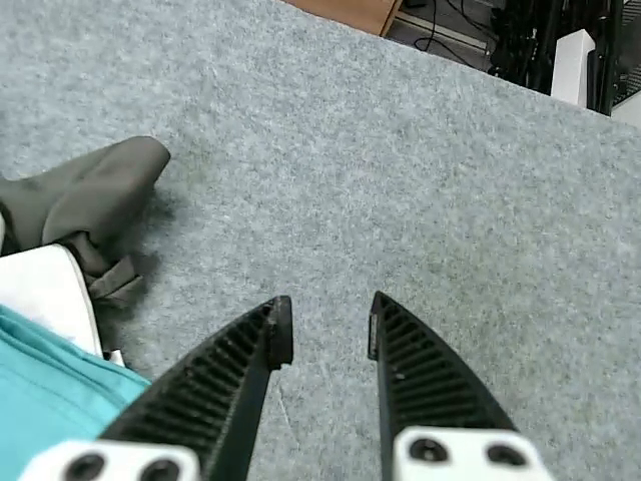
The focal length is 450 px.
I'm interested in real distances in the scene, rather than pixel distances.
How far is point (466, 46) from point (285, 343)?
50.60 inches

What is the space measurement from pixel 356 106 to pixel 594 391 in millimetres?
273

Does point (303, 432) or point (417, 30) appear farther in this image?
point (417, 30)

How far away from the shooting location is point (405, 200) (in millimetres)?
347

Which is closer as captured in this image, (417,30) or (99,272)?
(99,272)

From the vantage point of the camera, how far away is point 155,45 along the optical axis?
1.215 feet

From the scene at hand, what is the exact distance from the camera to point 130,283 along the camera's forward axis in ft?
1.017

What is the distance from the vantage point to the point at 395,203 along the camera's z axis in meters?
0.346

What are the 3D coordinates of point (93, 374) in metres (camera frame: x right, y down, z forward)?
(-0.133, 0.086, 0.282)

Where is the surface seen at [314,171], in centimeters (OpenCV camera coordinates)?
(0.5, -4.8, 34.9)

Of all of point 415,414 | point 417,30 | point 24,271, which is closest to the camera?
point 415,414

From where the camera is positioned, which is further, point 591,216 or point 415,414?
point 591,216

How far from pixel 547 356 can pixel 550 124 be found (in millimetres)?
186

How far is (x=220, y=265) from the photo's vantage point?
1.066 feet

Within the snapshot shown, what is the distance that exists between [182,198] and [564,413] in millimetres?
310

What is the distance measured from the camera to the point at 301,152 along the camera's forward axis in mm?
353

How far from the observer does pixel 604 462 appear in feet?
1.019

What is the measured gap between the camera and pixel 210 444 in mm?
79

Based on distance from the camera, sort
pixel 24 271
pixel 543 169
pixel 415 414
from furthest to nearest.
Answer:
pixel 543 169
pixel 24 271
pixel 415 414

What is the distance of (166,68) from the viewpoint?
1.198ft

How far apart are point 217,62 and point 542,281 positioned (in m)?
0.302

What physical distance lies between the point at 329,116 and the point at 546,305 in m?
0.216

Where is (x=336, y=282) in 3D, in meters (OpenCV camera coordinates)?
(0.019, 0.034, 0.327)
